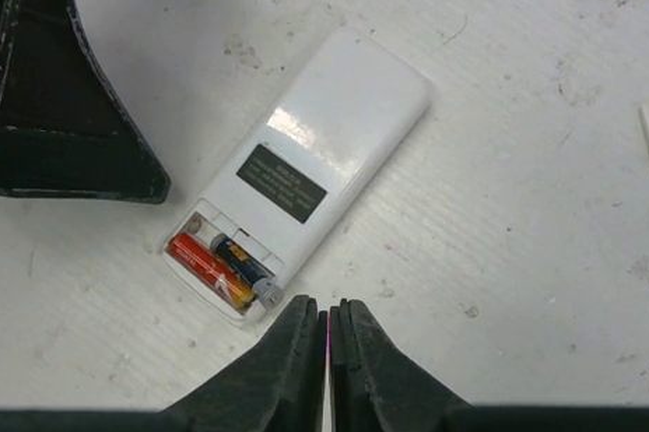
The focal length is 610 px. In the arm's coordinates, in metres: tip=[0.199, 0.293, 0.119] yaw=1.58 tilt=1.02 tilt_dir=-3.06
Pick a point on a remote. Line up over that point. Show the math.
Remote: pixel (329, 146)
Where the gripper would land: (360, 313)
Offset right in the image ≈ -0.011 m
Offset up in the image ≈ 0.069 m
Image right, in the arm's axes = (cos(yaw), sin(yaw)) = (cos(1.58), sin(1.58)) = (-0.009, 1.000)
Image up, in the arm's axes = (-sin(yaw), cos(yaw)) = (-1.000, -0.009)
Move = offset right * image right + offset up * image up = -0.011 * (-0.009, 1.000) + 0.069 * (-1.000, -0.009) = (-0.069, -0.012) m
Target = tip + move = (0.199, 0.293) + (-0.069, -0.012) = (0.130, 0.281) m
Distance to move = sqrt((-0.069)^2 + (-0.012)^2) = 0.070 m
Lined up before moving (within 0.02 m)? 0.070 >= 0.02, so no
